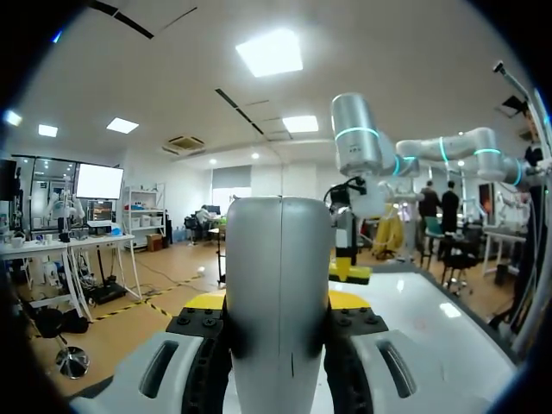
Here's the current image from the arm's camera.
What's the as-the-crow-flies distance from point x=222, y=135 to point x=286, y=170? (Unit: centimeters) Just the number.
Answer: 217
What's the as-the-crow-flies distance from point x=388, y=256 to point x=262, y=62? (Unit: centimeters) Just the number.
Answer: 390
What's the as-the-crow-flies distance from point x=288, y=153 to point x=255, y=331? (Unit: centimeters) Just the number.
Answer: 484
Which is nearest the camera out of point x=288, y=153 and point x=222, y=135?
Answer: point x=222, y=135
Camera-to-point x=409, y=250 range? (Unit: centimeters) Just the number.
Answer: 186
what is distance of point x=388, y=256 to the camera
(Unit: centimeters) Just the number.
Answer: 323
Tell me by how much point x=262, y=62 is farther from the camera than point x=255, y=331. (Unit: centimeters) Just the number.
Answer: 135
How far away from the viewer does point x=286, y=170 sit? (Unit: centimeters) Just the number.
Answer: 512
